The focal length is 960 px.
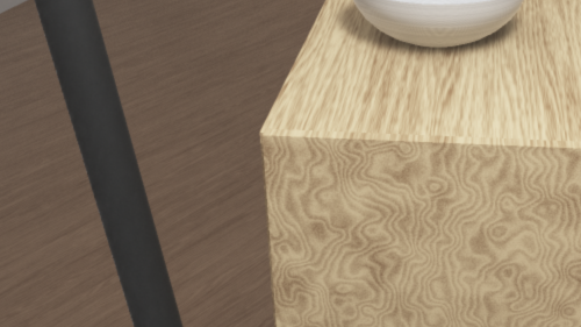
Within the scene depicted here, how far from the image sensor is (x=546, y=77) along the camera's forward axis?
34.64 inches

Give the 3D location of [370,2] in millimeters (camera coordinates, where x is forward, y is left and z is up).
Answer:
(926, -77, 155)

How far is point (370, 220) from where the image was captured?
815 millimetres

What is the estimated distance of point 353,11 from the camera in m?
1.071

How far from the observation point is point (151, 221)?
90.4cm

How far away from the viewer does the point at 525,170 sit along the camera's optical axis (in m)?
0.766

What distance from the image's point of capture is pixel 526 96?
84.4 cm

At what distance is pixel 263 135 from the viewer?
0.797 meters

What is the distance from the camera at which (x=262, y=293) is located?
2.964 metres

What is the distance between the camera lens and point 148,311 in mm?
922
